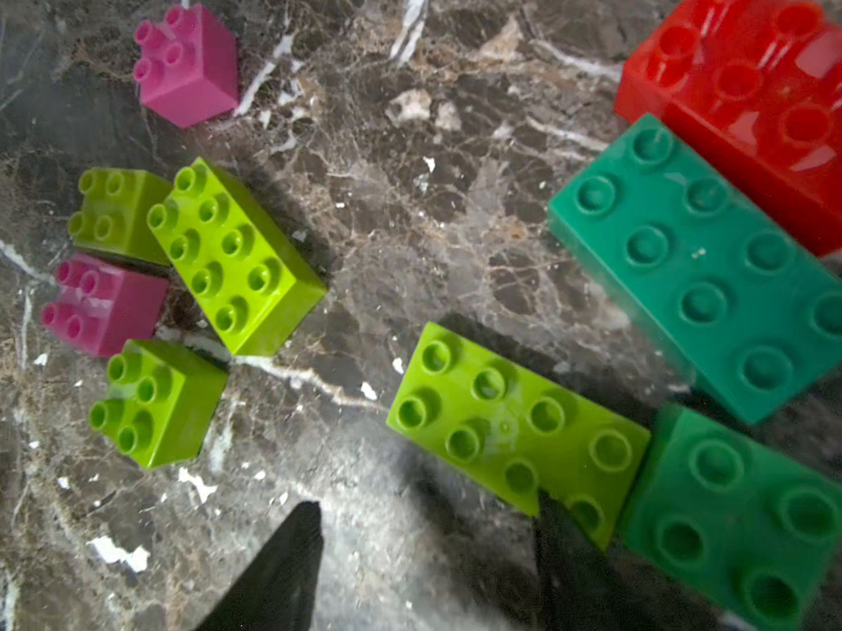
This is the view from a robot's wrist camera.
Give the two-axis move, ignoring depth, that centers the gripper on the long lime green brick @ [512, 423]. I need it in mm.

Right 22 mm, up 15 mm

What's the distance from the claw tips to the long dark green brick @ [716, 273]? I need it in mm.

Around 86 mm

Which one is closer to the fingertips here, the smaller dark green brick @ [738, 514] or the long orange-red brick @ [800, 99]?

The smaller dark green brick

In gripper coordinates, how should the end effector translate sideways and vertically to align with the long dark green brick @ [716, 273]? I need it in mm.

Right 65 mm, up 52 mm

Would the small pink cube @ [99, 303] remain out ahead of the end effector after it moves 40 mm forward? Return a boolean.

True

